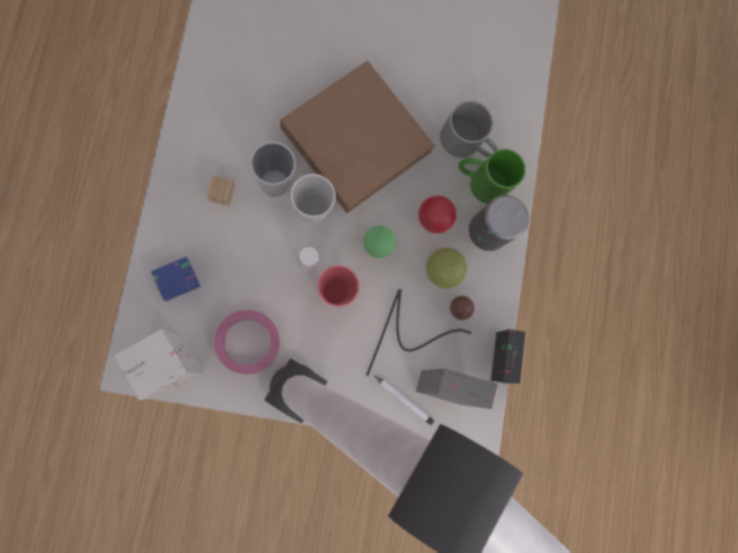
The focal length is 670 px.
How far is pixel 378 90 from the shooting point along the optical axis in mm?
1161

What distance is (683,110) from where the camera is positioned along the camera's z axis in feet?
6.851

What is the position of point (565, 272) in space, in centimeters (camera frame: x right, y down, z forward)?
(57.7, -1.2, 195.9)

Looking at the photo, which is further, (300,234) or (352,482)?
(352,482)

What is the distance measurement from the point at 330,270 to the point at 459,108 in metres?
0.368

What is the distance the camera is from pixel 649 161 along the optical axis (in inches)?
80.59

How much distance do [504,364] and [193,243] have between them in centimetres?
55.5

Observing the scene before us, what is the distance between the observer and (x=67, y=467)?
5.630ft

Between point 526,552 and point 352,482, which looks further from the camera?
point 352,482

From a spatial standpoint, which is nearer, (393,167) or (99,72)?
(393,167)

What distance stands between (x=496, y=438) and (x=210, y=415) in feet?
2.987

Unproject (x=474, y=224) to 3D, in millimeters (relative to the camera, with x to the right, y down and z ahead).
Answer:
(181, -90, 1144)

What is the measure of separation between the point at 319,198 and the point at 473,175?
0.893 feet

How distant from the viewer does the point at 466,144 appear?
1.140m

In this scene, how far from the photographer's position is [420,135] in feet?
3.797

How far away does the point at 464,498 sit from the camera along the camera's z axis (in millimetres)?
406

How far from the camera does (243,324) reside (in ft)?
3.656
